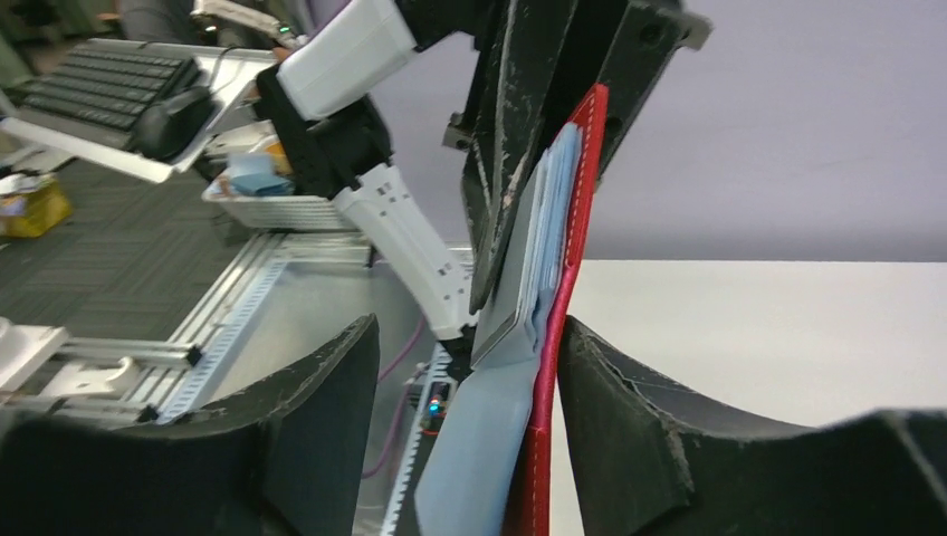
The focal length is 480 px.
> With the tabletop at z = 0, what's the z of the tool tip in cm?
Approximately 41.4 cm.
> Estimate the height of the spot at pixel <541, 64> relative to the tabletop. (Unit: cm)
Approximately 46.6 cm.
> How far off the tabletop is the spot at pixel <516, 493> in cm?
Approximately 39.7 cm.
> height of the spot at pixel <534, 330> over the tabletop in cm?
Approximately 42.4 cm.
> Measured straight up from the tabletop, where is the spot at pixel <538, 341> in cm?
Approximately 42.2 cm.
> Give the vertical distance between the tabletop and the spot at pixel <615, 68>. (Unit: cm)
Approximately 46.2 cm.
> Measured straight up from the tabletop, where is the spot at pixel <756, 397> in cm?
Approximately 0.0 cm.
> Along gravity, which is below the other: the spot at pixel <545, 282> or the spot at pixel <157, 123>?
The spot at pixel <157, 123>.
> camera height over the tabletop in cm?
Approximately 52.2 cm.
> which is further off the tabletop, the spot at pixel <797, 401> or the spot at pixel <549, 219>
The spot at pixel <549, 219>.
